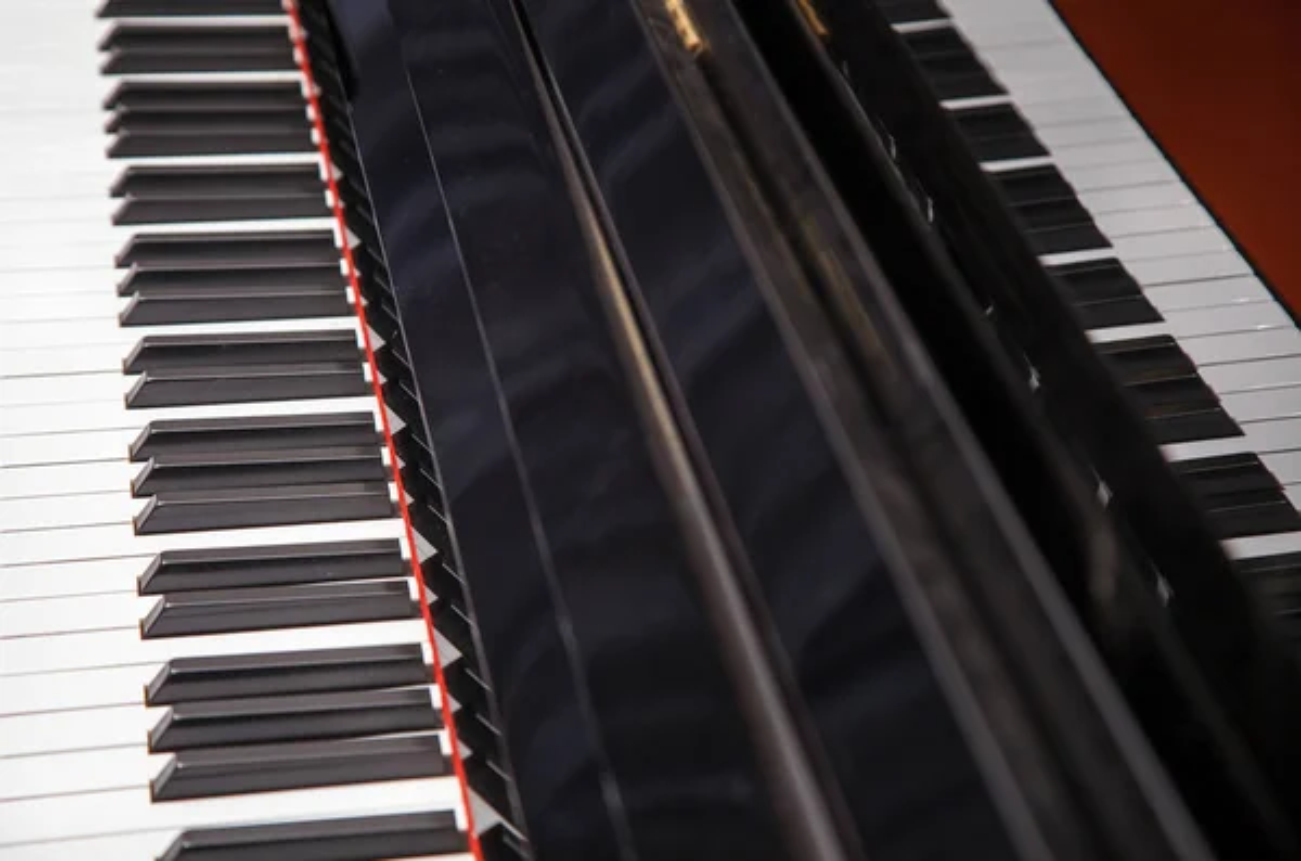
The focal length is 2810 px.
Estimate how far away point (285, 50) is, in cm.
113.2
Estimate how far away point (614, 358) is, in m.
0.82
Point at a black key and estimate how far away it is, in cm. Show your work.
Position in the image: (298, 766)
Edge pixels: (150, 784), (441, 753)
Apparent size = sqrt((441 - 150)**2 + (784 - 753)**2) = 293 px
Actual size ~ 9.1 cm
Distance = focal length * actual size / apparent size = 2810 * 9.1 / 293 = 87.3 cm
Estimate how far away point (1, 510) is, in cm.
94.2
